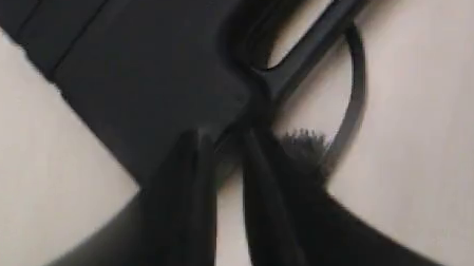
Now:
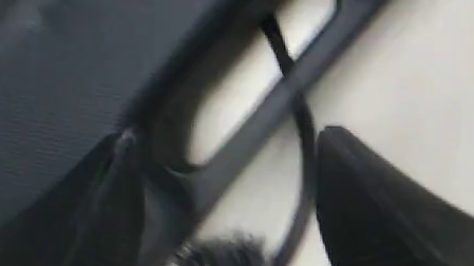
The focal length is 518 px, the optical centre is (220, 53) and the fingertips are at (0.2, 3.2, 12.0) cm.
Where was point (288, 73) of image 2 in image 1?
out of view
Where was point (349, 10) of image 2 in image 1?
out of view
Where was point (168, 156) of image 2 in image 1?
[254, 64]
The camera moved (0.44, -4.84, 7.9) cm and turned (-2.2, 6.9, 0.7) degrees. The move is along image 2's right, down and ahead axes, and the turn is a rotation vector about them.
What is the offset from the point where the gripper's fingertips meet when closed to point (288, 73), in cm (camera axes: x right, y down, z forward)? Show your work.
Match in image 1: out of view, so can't triangulate
Estimated depth ≈ 20.9 cm
Right of the camera = (x − centre x) × depth ÷ focal length = (288 − 220) × 20.9 ÷ 518 = 2.7 cm
Down from the camera = (y − centre y) × depth ÷ focal length = (73 − 53) × 20.9 ÷ 518 = 0.8 cm
Offset = (right, down, depth) − fingertips = (2.7, 0.8, 20.9) − (0.2, 3.2, 12.0) = (2.5, -2.4, 8.9) cm
Between the fingers? no
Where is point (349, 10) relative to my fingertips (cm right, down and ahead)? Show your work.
Match in image 1: out of view, so can't triangulate
Estimated depth ≈ 20.4 cm
Right of the camera = (x − centre x) × depth ÷ focal length = (349 − 220) × 20.4 ÷ 518 = 5.1 cm
Down from the camera = (y − centre y) × depth ÷ focal length = (10 − 53) × 20.4 ÷ 518 = -1.7 cm
Offset = (right, down, depth) − fingertips = (5.1, -1.7, 20.4) − (0.2, 3.2, 12.0) = (4.9, -4.9, 8.4) cm
Between the fingers? no
